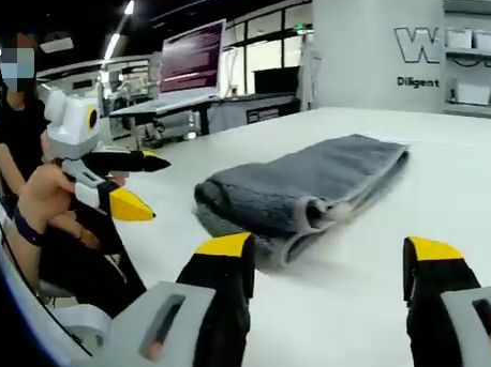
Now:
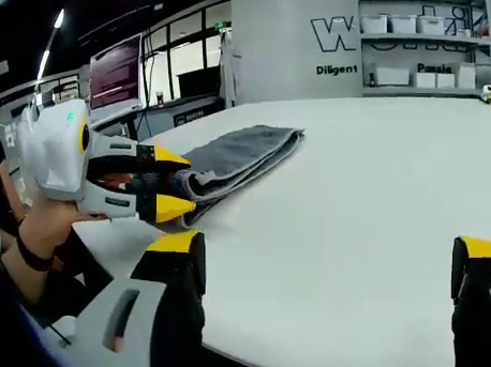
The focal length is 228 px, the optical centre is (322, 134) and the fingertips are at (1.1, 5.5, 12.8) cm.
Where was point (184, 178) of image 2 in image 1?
[300, 204]
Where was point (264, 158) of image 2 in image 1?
[380, 178]
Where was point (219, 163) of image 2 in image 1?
[329, 179]
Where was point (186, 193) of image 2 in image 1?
[295, 222]
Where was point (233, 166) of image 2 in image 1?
[346, 185]
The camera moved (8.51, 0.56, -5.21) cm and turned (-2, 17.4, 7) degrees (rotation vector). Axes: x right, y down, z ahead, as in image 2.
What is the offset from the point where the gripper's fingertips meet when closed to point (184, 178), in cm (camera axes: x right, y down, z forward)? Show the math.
Same point in image 1: (300, 204)
Lens distortion: too large to triangulate
Estimated depth: about 20.6 cm
Right of the camera: about -14.5 cm
Down from the camera: about 4.6 cm
Offset = (right, down, depth) - fingertips = (-14.5, 4.6, 20.6) - (1.1, 5.5, 12.8) = (-15.6, -0.9, 7.8) cm
Would the fingertips close on that exact spot? no
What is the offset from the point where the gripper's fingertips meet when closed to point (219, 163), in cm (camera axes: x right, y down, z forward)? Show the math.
Same point in image 1: (329, 179)
Lens distortion: too large to triangulate
Estimated depth: about 33.2 cm
Right of the camera: about -16.3 cm
Down from the camera: about 4.5 cm
Offset = (right, down, depth) - fingertips = (-16.3, 4.5, 33.2) - (1.1, 5.5, 12.8) = (-17.4, -1.0, 20.4) cm
Would the fingertips close on that exact spot? no
